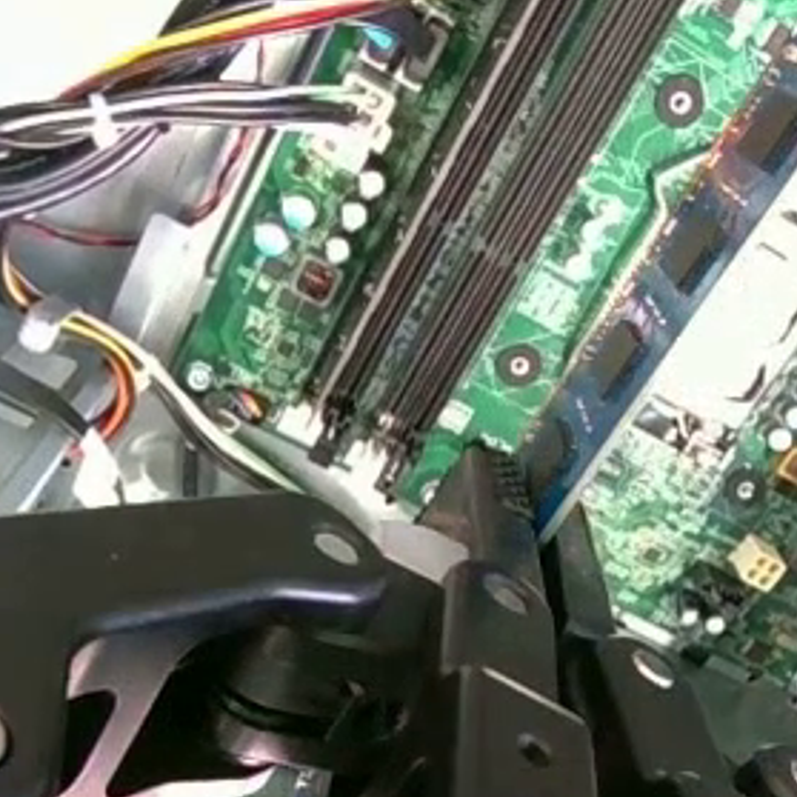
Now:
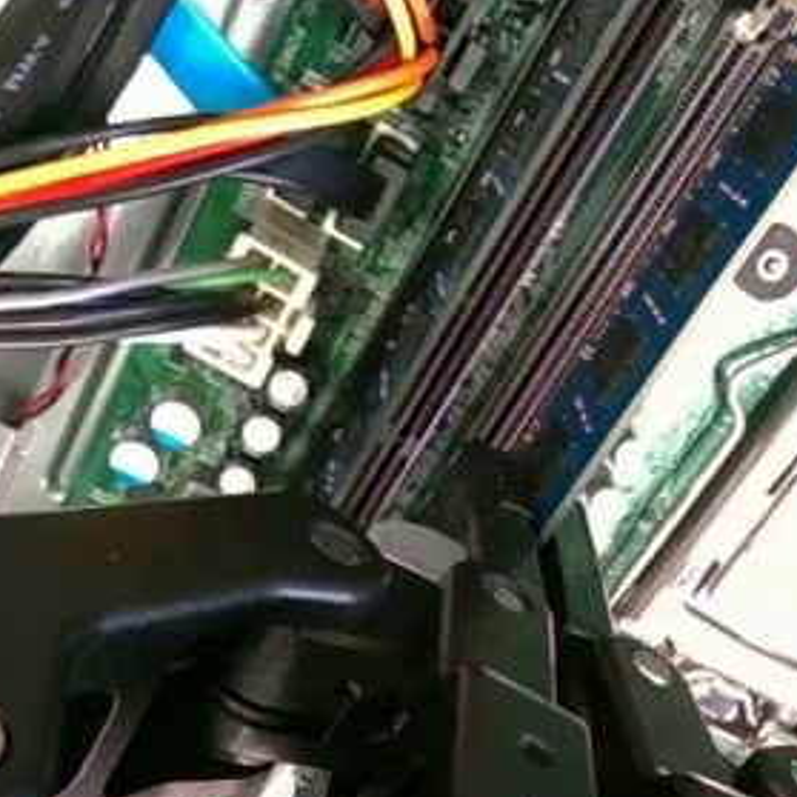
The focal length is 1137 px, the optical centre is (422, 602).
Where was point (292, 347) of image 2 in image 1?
[378, 149]
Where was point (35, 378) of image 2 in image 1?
[200, 192]
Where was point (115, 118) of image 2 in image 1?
out of view
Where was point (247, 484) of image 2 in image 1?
[342, 256]
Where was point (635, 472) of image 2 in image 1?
[596, 247]
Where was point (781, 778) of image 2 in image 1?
on the gripper
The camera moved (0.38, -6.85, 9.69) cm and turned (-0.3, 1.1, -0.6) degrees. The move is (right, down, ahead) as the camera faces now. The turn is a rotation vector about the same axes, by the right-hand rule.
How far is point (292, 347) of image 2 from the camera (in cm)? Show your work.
Same point in image 1: (378, 149)
Lens distortion: small
Corrected for the turn = (378, 149) rotated by (0.3, -1.1, 0.6) degrees = (361, 141)
Parallax in y = 141 − 347 = -206 px
Pixels from centre = 141 − 602 = -461 px
Depth = (focal length × move down − pixels from centre × move ahead) / parallax = (1137 × (-6.85) − (-461) × 9.69) / (-206) = (-7788.45 − (-4467.09)) / (-206) = -3321.36 / (-206) = 16.1 cm
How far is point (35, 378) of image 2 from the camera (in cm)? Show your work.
Same point in image 1: (200, 192)
Lens distortion: small
Corrected for the turn = (200, 192) rotated by (0.3, -1.1, 0.6) degrees = (181, 181)
Parallax in y = 181 − 378 = -197 px
Pixels from centre = 181 − 602 = -421 px
Depth = (focal length × move down − pixels from centre × move ahead) / parallax = (1137 × (-6.85) − (-421) × 9.69) / (-197) = (-7788.45 − (-4079.49)) / (-197) = -3708.96 / (-197) = 18.8 cm
